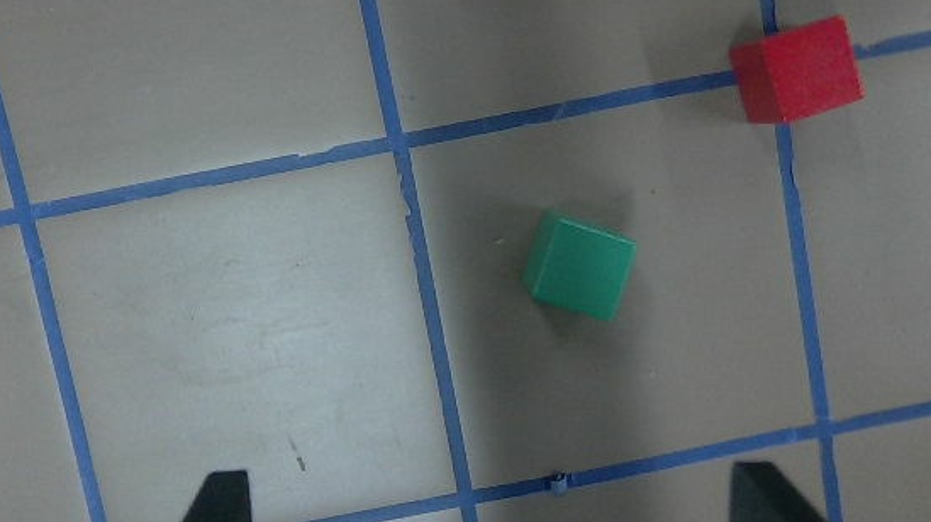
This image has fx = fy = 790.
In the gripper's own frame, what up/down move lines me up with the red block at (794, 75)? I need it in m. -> Up by 0.096 m
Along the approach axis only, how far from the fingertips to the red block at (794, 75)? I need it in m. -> 0.295 m
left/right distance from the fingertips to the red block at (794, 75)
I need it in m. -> Right by 0.193 m
